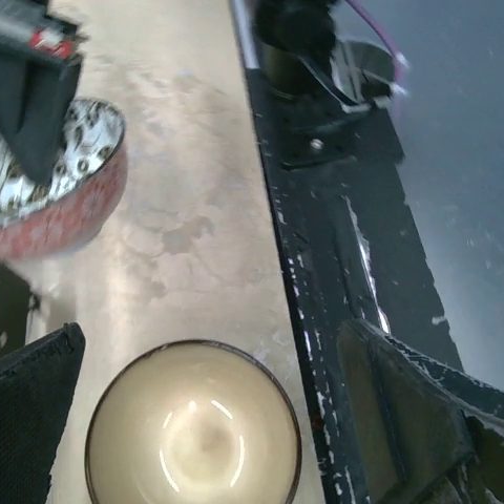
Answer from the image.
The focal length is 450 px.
Operator: What is the depth gap between the gripper fingertips and the red floral bowl located at (17,219), along the approach direction only (metres)?
Robot: 0.071 meters
Operator: After a 0.02 meters push forward along its pointing axis, is the end effector still shy of the tan bowl located at (193,436)? (Y/N)
Robot: Y
Operator: Please report the left/right offset of the red floral bowl located at (17,219) from the gripper. I need it in metres.
Robot: 0.096 meters to the left
Operator: The tan bowl located at (193,436), relative to the gripper: left side or right side?
Robot: left
